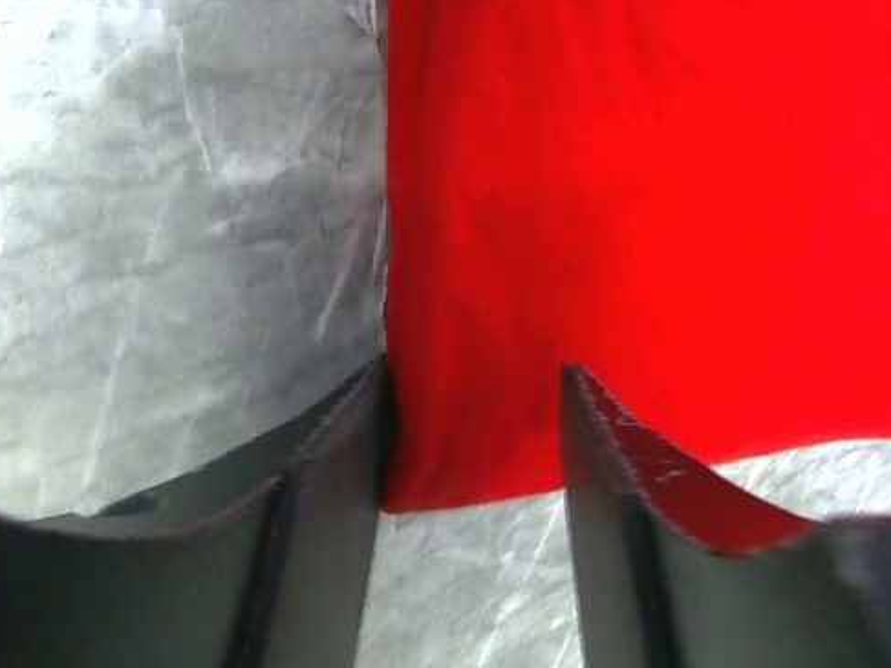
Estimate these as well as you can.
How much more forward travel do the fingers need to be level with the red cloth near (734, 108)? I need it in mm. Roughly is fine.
About 55 millimeters.
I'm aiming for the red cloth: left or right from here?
Right.
